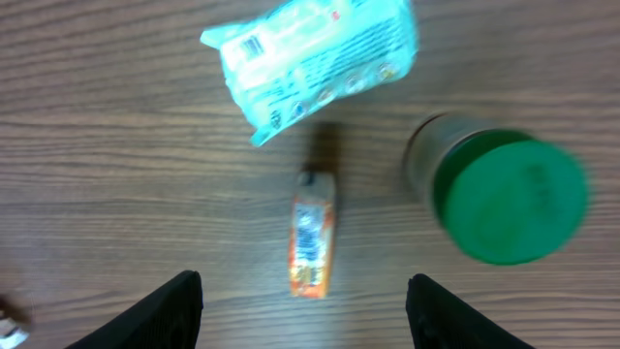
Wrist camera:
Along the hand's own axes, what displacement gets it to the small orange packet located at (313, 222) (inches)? 0.1 in to the right, 1.3 in down and 3.4 in forward
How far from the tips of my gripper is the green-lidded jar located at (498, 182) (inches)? 4.1 in
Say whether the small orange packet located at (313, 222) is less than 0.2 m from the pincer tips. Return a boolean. True
